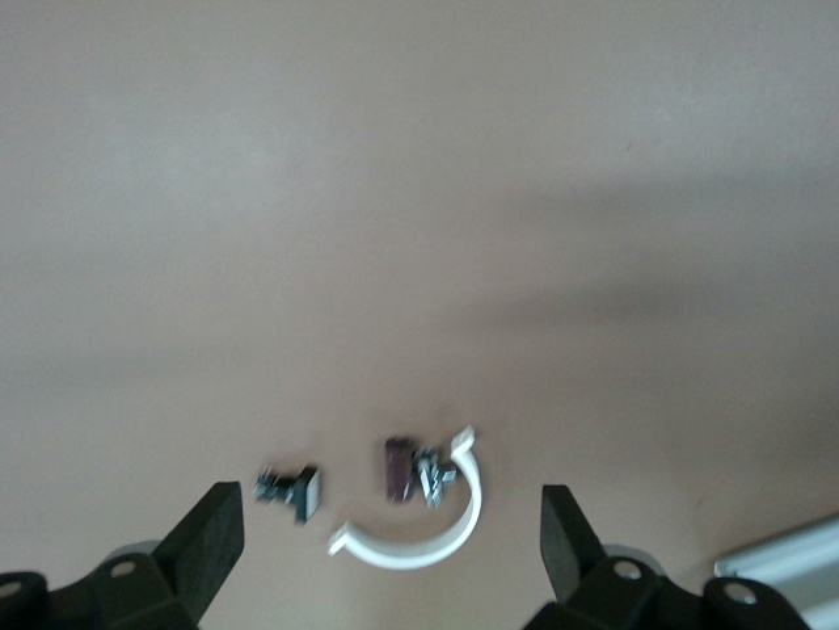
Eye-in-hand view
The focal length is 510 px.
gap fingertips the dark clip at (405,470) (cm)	35.7
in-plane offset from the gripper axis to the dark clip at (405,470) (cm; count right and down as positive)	(-0.8, 11.8)
